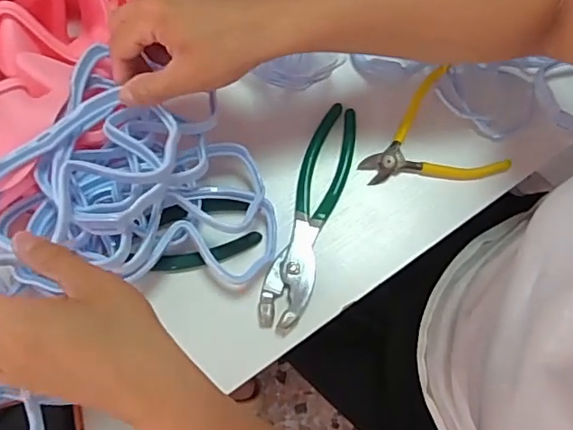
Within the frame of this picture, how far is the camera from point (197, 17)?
0.337 meters

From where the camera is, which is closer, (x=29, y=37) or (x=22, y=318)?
(x=22, y=318)

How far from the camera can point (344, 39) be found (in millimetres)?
359

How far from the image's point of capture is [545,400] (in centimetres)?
26.7

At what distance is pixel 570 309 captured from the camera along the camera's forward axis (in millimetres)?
273

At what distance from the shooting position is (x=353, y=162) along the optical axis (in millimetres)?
479

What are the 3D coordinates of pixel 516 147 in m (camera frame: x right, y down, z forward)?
(0.207, -0.060, 0.474)

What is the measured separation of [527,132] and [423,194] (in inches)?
4.37

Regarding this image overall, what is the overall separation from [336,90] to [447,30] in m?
0.156

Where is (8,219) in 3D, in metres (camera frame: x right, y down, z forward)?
(-0.206, 0.004, 0.408)

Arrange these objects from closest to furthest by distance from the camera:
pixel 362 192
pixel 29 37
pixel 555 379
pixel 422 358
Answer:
pixel 555 379 → pixel 29 37 → pixel 362 192 → pixel 422 358

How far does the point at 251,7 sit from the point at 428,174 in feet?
0.711

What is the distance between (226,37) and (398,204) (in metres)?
0.217

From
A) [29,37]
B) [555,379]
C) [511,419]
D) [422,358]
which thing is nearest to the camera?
[555,379]

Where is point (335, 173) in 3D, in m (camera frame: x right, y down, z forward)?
(0.044, -0.037, 0.474)

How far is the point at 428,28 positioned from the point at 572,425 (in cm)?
24.4

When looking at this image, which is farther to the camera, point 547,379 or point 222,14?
point 222,14

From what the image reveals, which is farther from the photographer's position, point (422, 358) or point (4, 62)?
point (422, 358)

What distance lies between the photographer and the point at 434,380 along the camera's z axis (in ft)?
1.630

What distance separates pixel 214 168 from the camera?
18.74 inches

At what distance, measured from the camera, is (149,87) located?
35.5 centimetres

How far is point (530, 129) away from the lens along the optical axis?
0.474 metres

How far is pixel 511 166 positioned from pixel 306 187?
183mm
